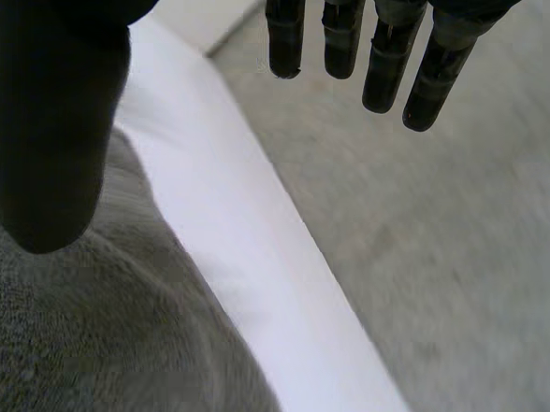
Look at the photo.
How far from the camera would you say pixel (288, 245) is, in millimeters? Roughly 572 millimeters from the viewpoint.
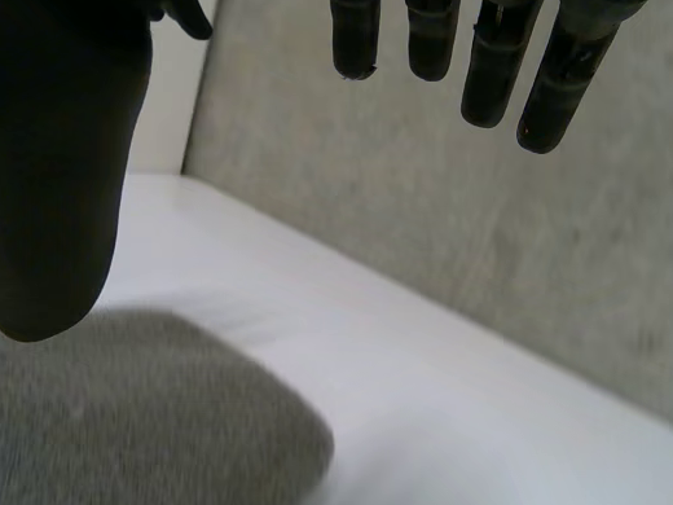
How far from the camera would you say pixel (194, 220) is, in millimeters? Roughly 723 millimeters from the viewpoint.
